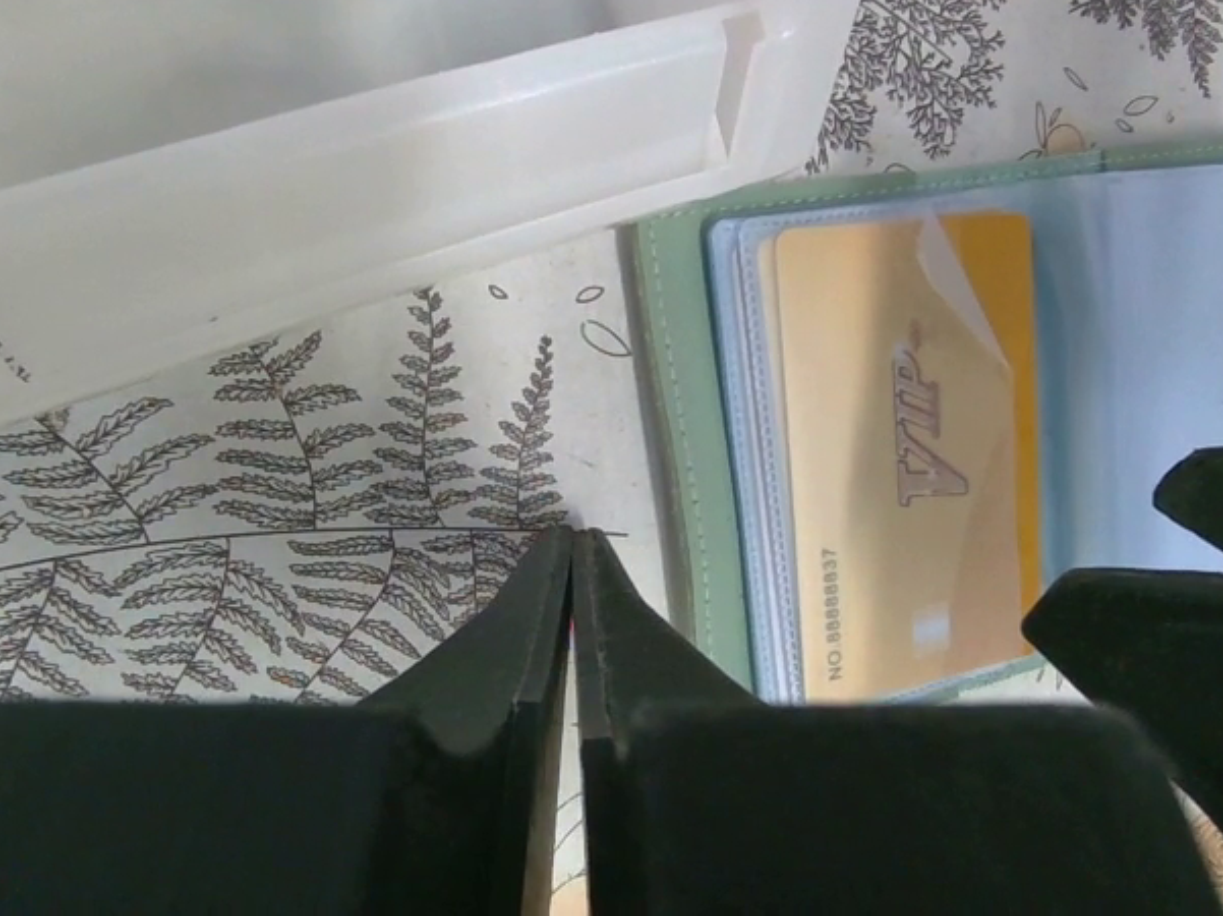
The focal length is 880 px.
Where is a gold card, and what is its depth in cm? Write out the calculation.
Position in the image: (908, 336)
Edge pixels: (899, 223), (927, 682)
Size in the image = √((927 − 899)² + (682 − 223)²) = 460 px
Physical size ≈ 8.5 cm
Distance = focal length × physical size ÷ size in the image = 880 × 8.5 ÷ 460 = 16.3 cm
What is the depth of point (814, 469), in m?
0.154
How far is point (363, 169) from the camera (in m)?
0.098
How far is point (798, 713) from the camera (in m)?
0.034
